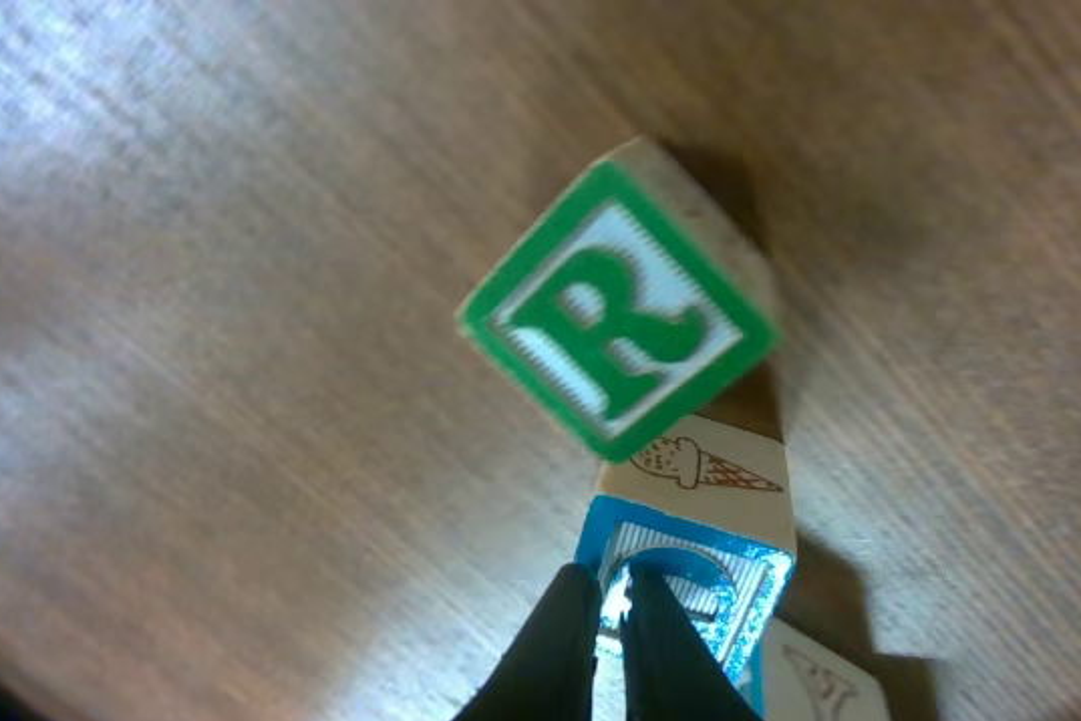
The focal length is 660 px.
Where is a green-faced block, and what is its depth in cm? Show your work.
Location: (621, 313)
Edges: (542, 220), (715, 394)
Size in the image = sqrt((715 - 542)^2 + (394 - 220)^2) = 245 px
True size ≈ 3.0 cm
Depth = focal length * true size / size in the image = 660 * 3.0 / 245 = 8.1 cm
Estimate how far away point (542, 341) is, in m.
0.083
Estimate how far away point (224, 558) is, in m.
0.154
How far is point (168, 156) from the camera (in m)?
0.116
